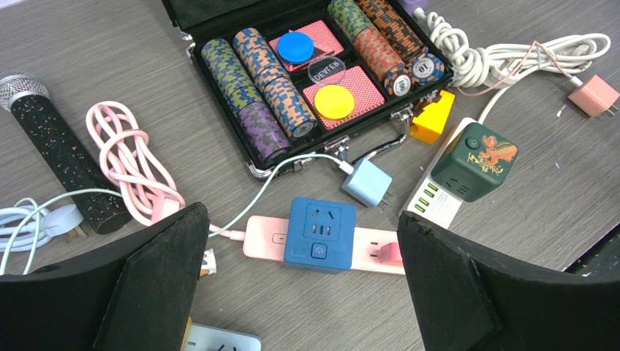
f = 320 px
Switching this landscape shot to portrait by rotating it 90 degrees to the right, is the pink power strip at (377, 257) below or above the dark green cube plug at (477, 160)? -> above
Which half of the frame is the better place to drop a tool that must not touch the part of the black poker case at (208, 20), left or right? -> right
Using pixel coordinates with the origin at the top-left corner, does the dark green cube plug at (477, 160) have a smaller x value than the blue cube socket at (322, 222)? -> no
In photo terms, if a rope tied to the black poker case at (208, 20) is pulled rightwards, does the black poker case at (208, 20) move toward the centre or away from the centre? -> toward the centre
